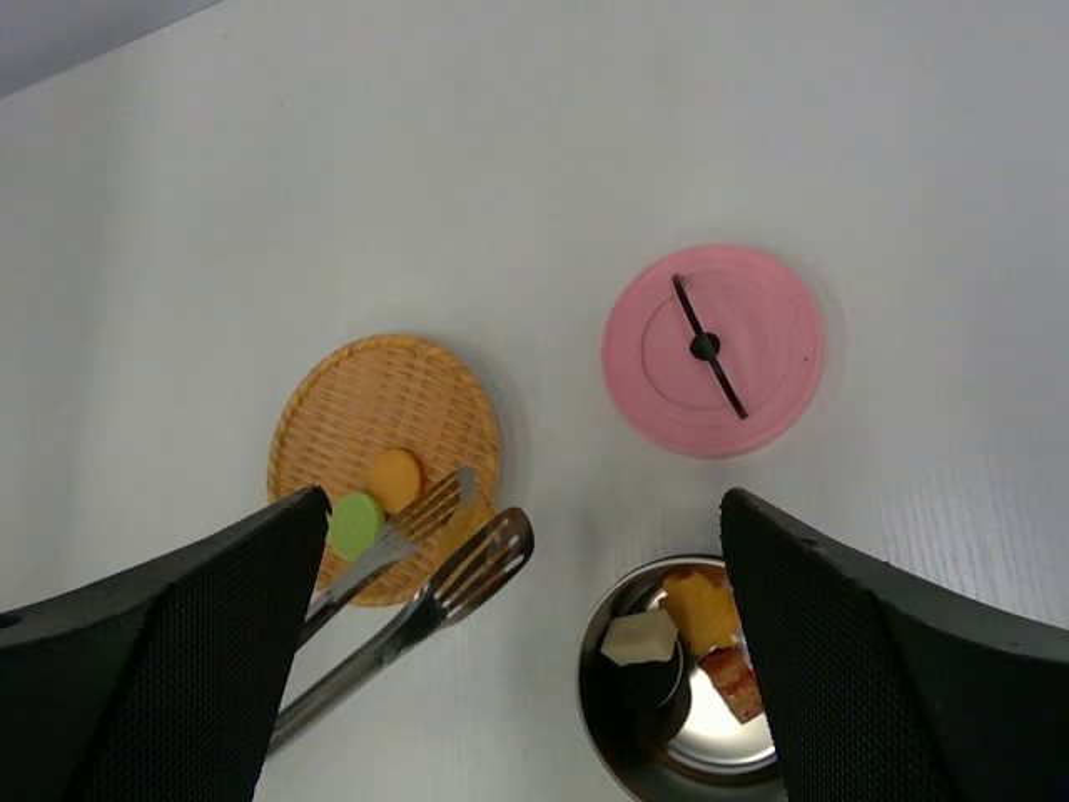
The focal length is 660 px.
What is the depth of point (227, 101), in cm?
59.4
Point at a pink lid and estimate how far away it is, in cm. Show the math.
Position in the image: (747, 299)
Opposite edges: (602, 351), (822, 351)
Apparent size = 822 − 602 = 220 px
Real size ≈ 12.3 cm
Distance from the camera = focal length × real size / apparent size = 660 × 12.3 / 220 = 36.9 cm
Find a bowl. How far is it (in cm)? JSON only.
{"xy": [719, 759], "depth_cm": 33.1}
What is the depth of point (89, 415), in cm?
57.8
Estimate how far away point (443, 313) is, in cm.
45.7
